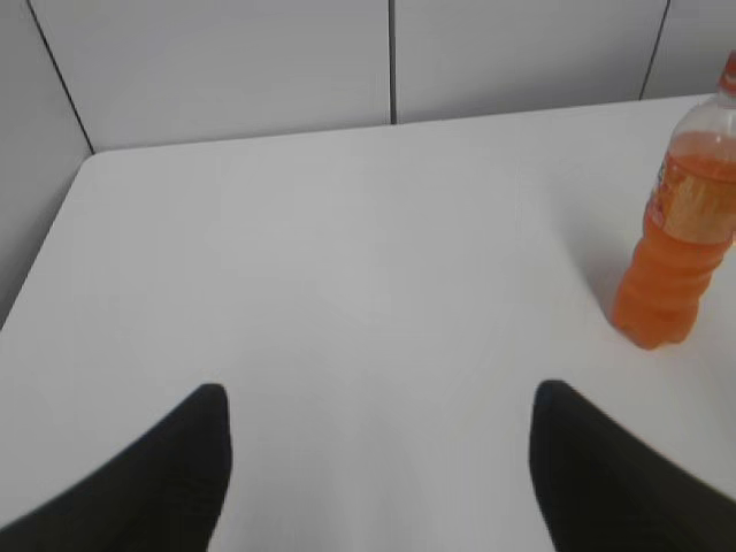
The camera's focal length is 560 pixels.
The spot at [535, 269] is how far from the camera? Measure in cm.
52.7 centimetres
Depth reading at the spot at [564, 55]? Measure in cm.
76.2 centimetres
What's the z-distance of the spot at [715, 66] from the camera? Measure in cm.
82.3 centimetres
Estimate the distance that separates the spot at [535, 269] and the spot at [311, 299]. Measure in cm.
20.9 centimetres
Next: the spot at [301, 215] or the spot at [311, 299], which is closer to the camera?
the spot at [311, 299]
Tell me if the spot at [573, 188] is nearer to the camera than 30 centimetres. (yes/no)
no
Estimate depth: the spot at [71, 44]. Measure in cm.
64.9 centimetres
